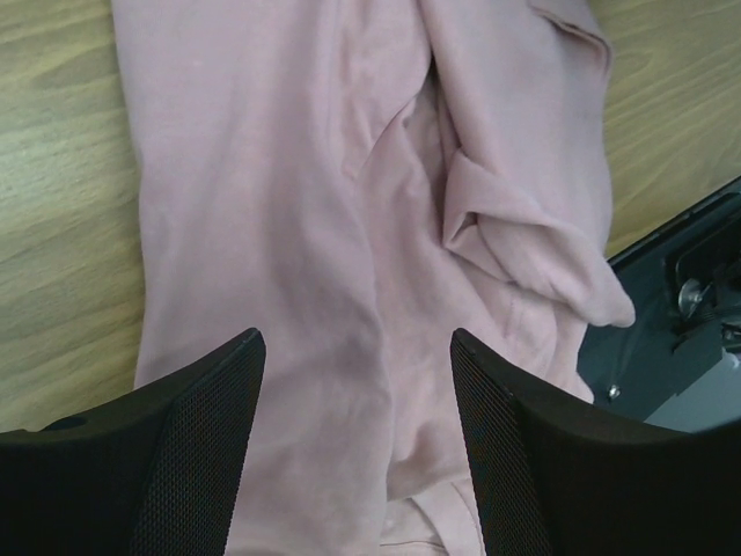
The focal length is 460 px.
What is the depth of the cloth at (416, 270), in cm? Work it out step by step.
True size ≈ 19.6 cm
Opposite edges: (146, 286), (604, 259)
Size in pixels = √((604 - 146)² + (286 - 259)²) = 459 px
Distance = focal length × true size / size in pixels = 460 × 19.6 / 459 = 19.6 cm
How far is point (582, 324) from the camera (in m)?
0.241
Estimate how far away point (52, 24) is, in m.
0.151
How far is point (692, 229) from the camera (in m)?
0.336
